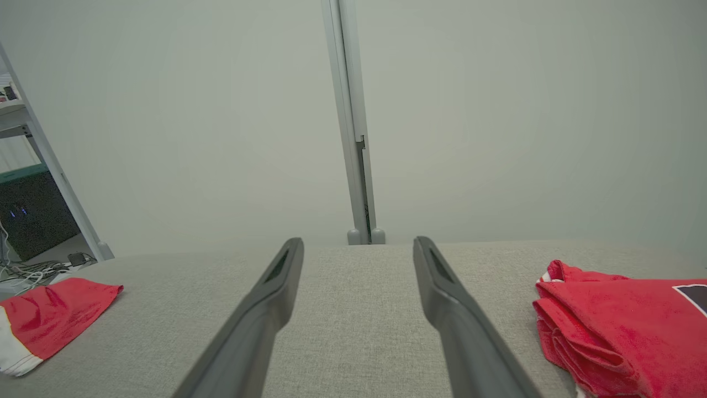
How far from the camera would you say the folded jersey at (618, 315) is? 21.5 centimetres
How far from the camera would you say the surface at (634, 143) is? 59.5 centimetres
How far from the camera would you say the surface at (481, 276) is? 33.3 centimetres
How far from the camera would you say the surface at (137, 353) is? 28.1 centimetres
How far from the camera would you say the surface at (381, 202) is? 76.3 centimetres
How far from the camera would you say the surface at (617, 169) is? 62.5 centimetres
